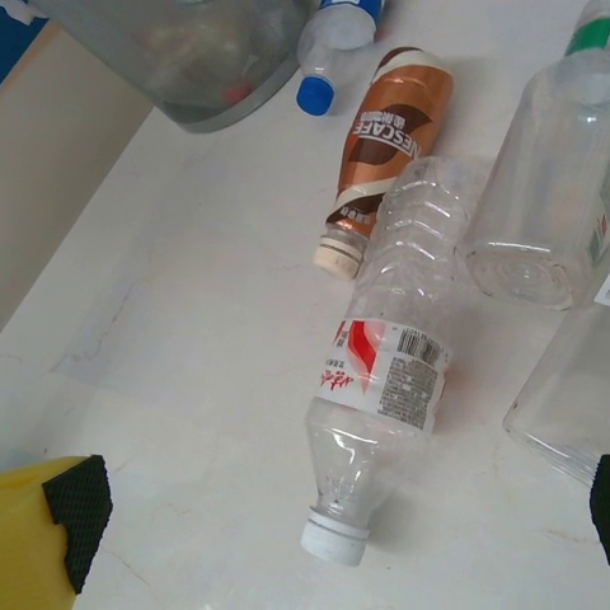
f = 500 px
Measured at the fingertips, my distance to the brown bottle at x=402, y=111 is 29.7 centimeters.
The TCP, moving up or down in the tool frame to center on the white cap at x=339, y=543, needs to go 13.8 centimeters down.
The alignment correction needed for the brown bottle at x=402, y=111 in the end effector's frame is 3.5 centimeters right and 3.8 centimeters up.
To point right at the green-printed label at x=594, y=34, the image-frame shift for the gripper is up.
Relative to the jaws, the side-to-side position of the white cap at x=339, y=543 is 0.4 centimeters left.
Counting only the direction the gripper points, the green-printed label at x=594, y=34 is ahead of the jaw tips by 26.3 centimeters.
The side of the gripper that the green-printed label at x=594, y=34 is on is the right.
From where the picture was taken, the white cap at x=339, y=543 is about 23.9 centimeters away.
